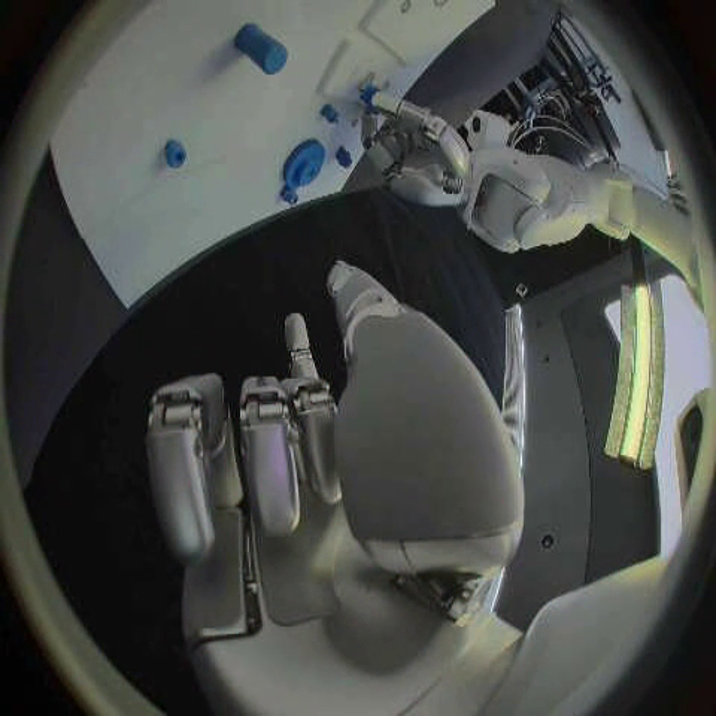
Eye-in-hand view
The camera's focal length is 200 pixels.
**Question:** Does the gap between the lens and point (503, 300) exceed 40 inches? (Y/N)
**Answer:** Y

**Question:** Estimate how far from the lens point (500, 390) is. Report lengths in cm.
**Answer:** Approximately 151.9 centimeters.

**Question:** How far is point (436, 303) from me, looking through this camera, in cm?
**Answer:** It's roughly 113.9 centimeters from the lens.

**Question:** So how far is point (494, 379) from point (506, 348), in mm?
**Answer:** My estimate is 627 millimeters.

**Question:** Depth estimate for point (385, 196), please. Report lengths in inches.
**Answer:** I'd say 42.6 inches.

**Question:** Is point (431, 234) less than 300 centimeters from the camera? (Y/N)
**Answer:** Y

